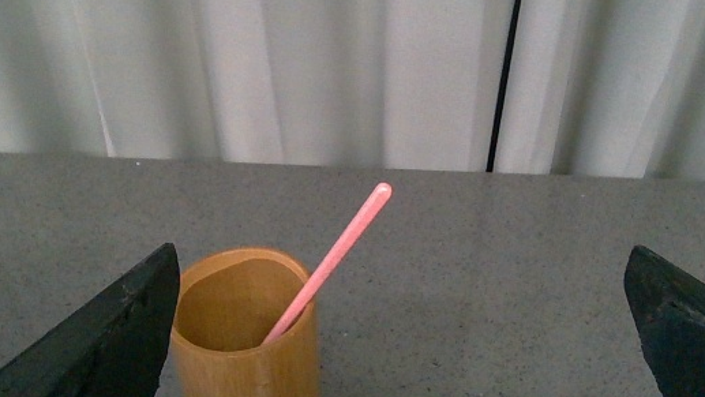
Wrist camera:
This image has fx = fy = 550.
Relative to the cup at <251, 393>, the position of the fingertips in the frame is higher.
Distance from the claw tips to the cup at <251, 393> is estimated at 210 mm.
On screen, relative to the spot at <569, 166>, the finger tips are lower.
